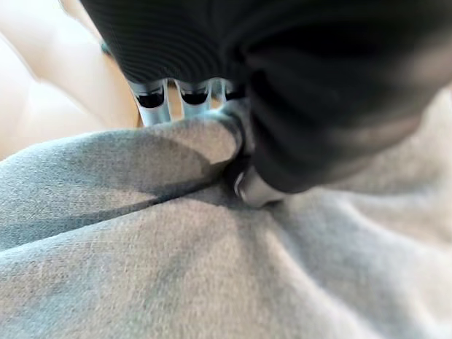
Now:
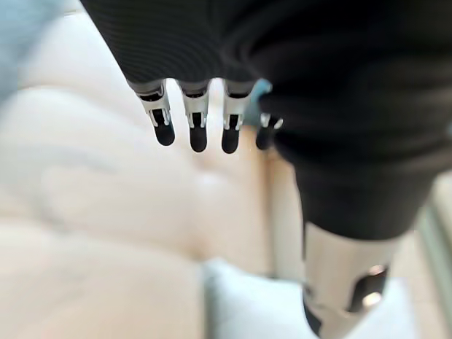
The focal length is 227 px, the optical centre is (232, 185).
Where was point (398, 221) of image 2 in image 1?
on the gripper
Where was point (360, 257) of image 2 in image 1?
moved
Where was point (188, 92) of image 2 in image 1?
on the gripper
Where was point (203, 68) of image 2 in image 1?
on the gripper
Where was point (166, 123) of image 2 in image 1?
moved
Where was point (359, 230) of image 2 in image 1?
on the gripper
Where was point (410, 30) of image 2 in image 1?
on the gripper
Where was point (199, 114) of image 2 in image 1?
moved
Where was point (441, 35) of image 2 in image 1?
on the gripper
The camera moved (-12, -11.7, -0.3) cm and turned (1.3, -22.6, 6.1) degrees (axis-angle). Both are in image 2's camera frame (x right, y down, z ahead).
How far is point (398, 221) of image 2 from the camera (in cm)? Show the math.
In image 1: it moves with the camera, so can't triangulate
Estimated depth ≈ 5.9 cm
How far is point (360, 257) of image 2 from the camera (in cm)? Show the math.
In image 1: it moved, so can't triangulate
Estimated depth ≈ 7.2 cm
